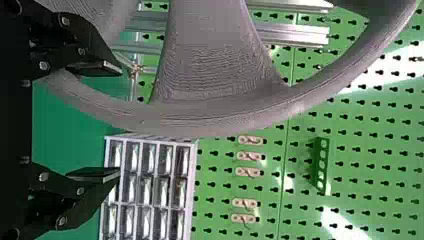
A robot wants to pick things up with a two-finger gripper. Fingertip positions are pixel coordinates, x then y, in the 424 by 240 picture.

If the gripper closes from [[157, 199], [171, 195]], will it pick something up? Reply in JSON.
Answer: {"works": true}

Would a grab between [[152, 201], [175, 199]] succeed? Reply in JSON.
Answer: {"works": true}

